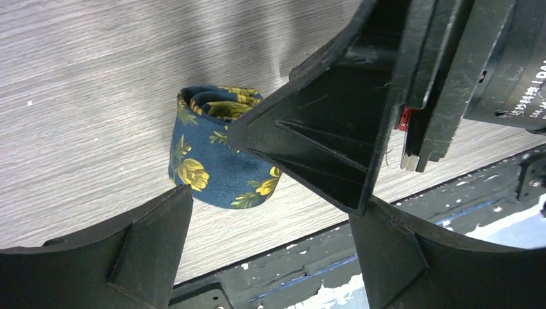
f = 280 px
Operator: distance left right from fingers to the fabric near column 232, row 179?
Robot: Best guess: 2 cm to the left.
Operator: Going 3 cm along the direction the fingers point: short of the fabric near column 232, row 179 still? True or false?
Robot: False
